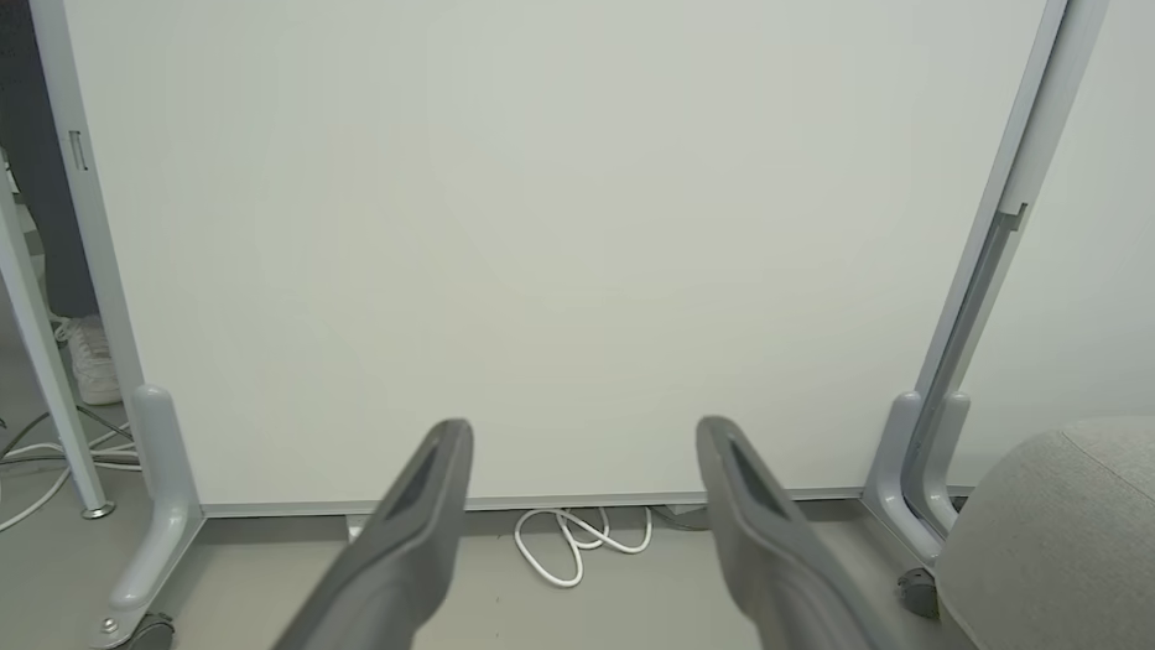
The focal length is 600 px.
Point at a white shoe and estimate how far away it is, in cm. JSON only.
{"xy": [84, 334], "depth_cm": 108.2}
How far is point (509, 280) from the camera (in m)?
0.674
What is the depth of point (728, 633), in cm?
73.5
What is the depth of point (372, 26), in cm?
54.2
